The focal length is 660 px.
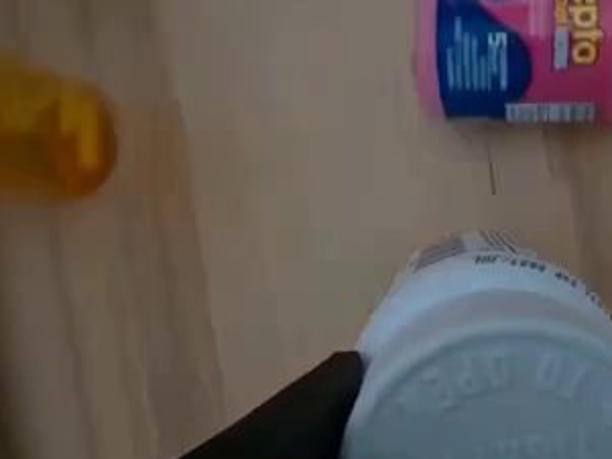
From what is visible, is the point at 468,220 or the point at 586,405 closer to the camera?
the point at 586,405

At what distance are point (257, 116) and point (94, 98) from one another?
52 millimetres

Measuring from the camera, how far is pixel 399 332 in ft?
0.292

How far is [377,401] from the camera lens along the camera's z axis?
3.09 inches

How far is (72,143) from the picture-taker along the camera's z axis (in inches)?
8.26

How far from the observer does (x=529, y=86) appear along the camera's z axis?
0.148 m

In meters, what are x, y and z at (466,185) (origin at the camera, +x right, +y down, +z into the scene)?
(0.045, -0.013, 0.183)

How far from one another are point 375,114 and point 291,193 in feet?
0.111

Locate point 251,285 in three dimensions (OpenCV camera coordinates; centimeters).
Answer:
(-1.6, 1.7, 20.6)

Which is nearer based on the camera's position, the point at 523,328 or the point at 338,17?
the point at 523,328

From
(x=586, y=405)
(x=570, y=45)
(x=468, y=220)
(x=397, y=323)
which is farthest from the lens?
(x=468, y=220)

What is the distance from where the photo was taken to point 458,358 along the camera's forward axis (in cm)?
7.6

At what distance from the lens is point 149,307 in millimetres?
217

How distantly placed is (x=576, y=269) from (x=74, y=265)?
155mm

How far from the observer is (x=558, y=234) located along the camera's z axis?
0.174m

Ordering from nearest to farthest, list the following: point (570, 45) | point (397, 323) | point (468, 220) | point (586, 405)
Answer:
1. point (586, 405)
2. point (397, 323)
3. point (570, 45)
4. point (468, 220)

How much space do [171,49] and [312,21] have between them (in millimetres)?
45

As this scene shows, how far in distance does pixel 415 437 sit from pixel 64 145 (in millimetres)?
160

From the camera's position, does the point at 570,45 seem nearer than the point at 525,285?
No

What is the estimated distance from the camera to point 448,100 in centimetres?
15.8

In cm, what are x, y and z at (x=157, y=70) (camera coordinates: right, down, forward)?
(-4.3, -4.8, 21.6)

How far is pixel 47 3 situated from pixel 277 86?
8.0 centimetres

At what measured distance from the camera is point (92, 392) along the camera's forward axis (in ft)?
0.735
